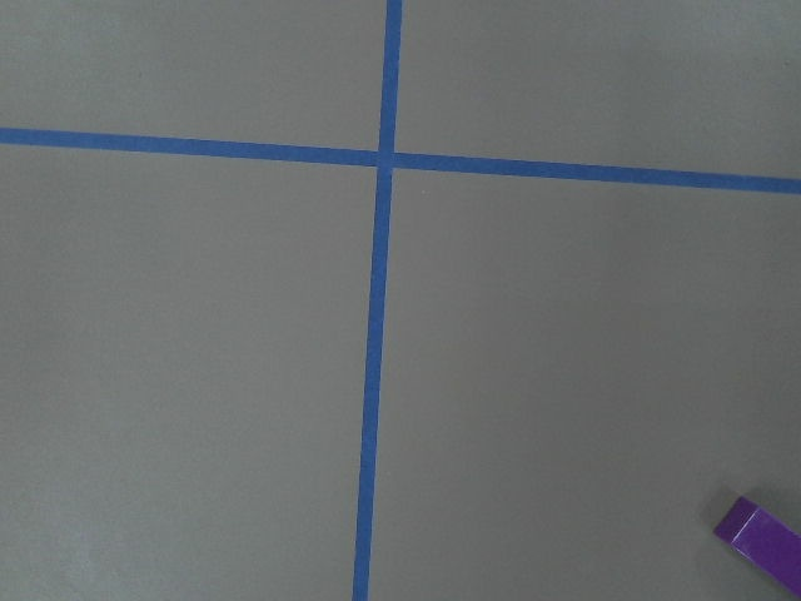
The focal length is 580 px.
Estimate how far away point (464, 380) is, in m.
0.375
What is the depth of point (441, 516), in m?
0.376
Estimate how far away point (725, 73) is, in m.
0.373
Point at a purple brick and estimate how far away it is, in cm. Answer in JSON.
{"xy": [761, 540], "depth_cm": 35.5}
